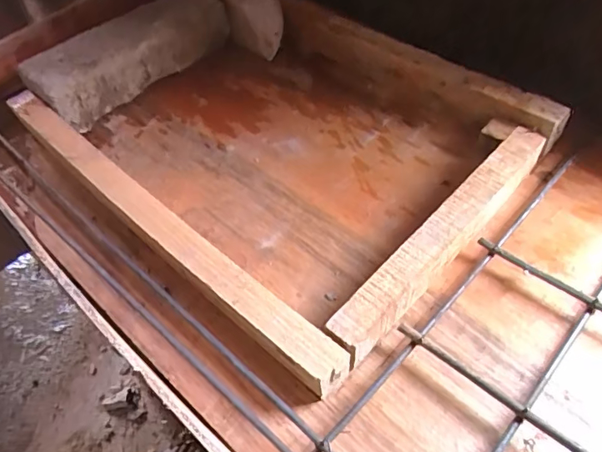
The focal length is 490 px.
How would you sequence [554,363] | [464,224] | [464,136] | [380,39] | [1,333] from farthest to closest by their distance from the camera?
[1,333] → [380,39] → [464,136] → [464,224] → [554,363]

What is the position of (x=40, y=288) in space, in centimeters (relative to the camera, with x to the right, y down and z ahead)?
(-86.2, 20.5, 162.6)

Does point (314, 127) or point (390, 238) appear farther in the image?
point (314, 127)

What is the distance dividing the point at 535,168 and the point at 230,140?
38.3 cm

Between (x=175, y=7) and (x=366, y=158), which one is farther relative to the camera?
(x=175, y=7)

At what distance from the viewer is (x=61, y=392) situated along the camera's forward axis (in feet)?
4.557

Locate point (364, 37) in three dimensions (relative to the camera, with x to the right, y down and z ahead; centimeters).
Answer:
(8.9, -26.4, 68.8)

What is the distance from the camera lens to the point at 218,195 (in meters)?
0.591

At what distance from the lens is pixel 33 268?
162.9 cm

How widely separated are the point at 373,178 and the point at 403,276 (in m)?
0.176

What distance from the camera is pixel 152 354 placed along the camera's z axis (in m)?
0.479

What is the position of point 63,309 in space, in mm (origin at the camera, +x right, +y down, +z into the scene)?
(-756, 267, 1567)

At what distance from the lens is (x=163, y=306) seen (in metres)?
0.500

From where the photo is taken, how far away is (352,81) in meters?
0.718

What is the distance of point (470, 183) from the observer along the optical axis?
19.86 inches

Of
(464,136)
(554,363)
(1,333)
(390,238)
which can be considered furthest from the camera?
(1,333)

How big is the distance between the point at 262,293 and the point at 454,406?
0.195 metres

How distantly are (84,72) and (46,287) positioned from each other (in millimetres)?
1197

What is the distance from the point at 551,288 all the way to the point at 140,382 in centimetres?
121.3

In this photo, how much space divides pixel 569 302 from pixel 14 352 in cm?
155.6

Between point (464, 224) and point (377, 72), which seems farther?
point (377, 72)

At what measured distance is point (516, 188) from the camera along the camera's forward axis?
55.8 cm

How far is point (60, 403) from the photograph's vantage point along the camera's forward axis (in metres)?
1.371
